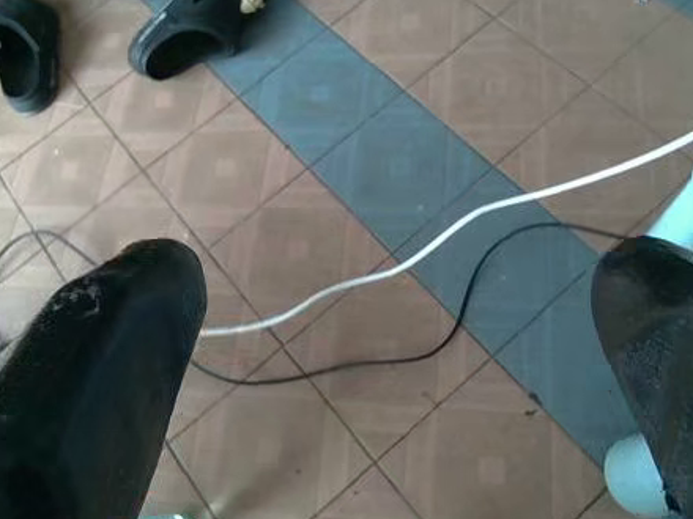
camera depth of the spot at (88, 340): 7 cm.
